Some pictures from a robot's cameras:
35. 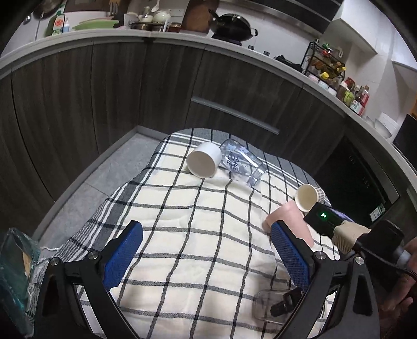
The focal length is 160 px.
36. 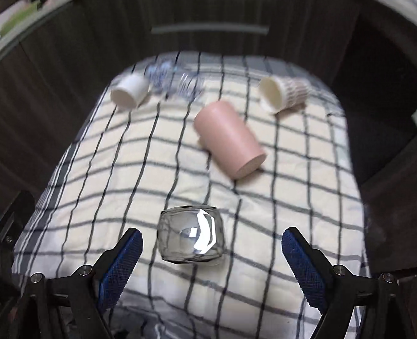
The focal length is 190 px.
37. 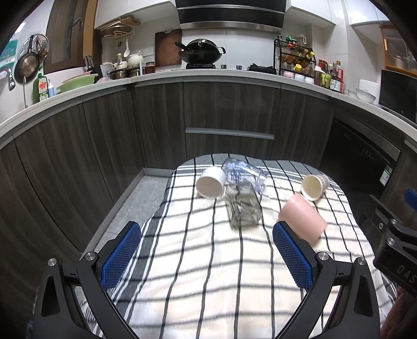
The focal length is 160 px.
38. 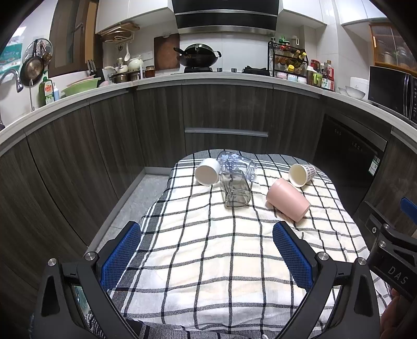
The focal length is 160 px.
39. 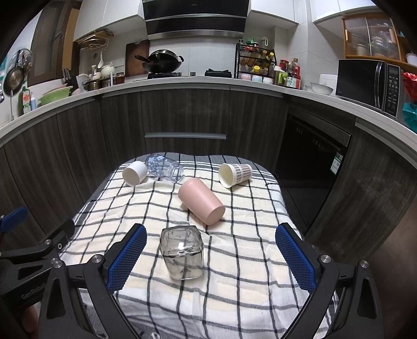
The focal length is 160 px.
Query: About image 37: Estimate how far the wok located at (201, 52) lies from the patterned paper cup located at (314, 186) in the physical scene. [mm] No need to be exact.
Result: 1056
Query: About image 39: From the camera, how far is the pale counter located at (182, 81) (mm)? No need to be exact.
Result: 853
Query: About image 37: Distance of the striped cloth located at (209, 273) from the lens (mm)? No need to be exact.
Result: 245
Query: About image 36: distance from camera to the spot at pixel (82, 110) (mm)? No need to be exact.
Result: 925
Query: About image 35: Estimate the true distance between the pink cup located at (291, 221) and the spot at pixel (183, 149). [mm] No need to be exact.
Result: 317
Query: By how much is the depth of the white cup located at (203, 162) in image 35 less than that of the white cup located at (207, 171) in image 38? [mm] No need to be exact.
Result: 113
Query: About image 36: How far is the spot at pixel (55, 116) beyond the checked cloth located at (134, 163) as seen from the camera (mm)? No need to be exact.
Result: 402
